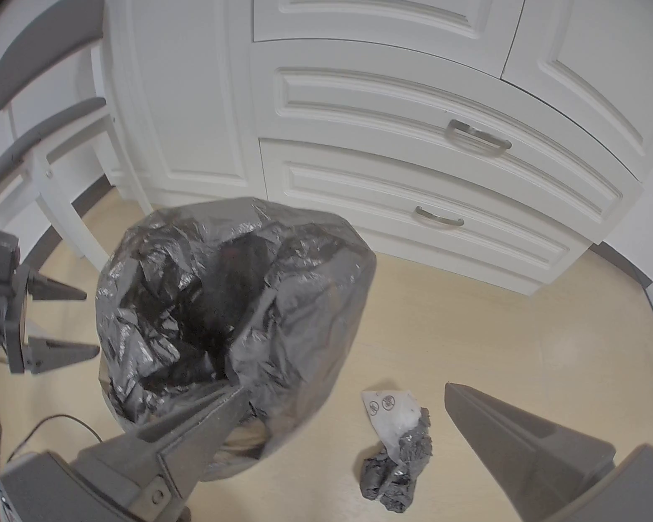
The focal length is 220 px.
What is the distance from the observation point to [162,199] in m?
0.67

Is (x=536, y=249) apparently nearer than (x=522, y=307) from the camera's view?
Yes

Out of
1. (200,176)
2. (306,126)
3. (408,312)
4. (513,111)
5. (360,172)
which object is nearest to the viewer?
(513,111)

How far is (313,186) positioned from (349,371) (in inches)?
15.36

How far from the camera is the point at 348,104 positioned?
0.32 meters

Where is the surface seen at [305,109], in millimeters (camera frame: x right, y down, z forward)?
(-40, -268, 343)

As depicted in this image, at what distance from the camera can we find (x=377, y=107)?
1.006ft

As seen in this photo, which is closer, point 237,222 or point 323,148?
point 237,222

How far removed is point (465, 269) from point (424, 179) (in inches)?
11.22

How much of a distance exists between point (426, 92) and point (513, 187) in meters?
0.23

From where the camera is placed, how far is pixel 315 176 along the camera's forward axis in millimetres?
451

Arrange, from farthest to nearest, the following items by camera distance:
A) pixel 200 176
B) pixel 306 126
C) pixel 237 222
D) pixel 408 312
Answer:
pixel 200 176, pixel 408 312, pixel 306 126, pixel 237 222

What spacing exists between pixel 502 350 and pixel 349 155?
0.56 m

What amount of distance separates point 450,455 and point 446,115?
57.8 centimetres

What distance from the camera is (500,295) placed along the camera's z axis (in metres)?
0.50

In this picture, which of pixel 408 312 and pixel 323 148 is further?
pixel 408 312

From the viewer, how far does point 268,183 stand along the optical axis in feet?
1.63

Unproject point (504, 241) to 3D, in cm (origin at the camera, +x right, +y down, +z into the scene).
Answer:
(40.0, -5.2, 40.1)

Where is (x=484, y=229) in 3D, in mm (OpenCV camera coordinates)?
(341, -74, 401)

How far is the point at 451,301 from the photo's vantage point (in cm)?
48.2

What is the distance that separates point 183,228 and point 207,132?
386 mm

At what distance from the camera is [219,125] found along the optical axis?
410 mm

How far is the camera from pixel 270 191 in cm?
51.2
